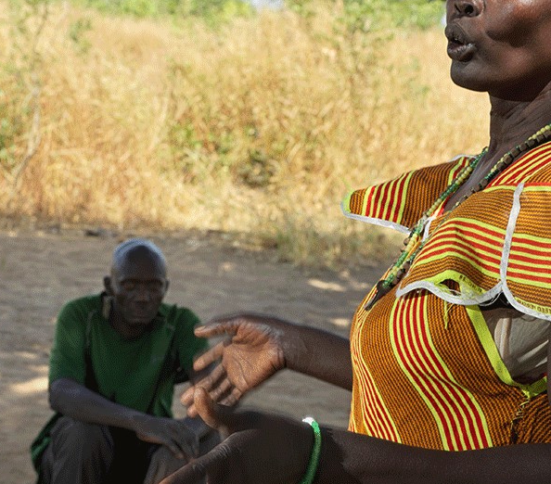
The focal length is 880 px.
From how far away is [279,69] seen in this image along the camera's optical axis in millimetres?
10404

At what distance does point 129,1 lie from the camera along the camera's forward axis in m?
21.1

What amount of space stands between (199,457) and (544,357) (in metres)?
0.44

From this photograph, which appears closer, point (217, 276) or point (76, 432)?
point (76, 432)

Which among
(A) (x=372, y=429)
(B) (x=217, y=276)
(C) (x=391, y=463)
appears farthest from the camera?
(B) (x=217, y=276)

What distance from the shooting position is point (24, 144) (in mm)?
9748

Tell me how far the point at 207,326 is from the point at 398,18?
1003 centimetres

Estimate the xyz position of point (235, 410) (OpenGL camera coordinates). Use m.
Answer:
(-0.04, -0.17, -0.90)

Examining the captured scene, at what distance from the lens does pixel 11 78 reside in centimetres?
972

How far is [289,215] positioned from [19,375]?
4025 millimetres

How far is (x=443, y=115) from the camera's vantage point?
10.8m

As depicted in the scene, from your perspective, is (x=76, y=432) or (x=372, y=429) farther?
(x=76, y=432)

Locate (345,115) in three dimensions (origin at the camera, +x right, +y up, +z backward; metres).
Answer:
(0.80, 1.45, -10.03)

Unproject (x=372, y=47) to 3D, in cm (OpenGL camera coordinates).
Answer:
(111, 224, -1009)

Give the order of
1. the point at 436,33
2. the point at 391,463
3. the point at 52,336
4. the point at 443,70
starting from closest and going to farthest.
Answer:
the point at 391,463 < the point at 52,336 < the point at 443,70 < the point at 436,33

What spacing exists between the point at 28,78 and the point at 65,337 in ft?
23.5

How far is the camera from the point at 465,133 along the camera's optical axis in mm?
10913

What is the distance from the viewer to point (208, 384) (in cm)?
141

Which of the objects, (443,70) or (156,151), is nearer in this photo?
(156,151)

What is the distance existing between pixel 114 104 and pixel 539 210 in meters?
9.27

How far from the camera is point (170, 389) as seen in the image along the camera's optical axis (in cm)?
337

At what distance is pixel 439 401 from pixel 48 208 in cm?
884

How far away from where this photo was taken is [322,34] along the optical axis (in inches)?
404
